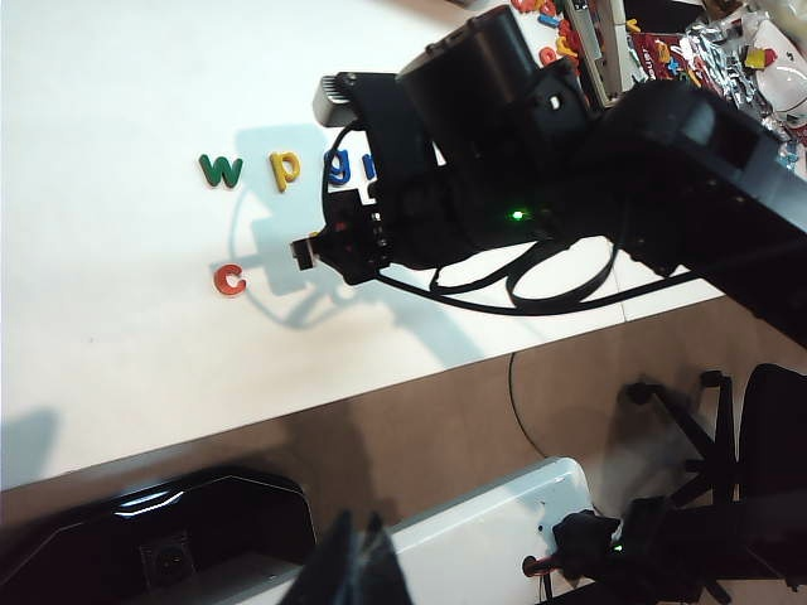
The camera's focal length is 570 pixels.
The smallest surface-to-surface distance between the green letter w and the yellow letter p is 2.7 cm.
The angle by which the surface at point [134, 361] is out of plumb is 90 degrees.
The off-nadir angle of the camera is 33 degrees.
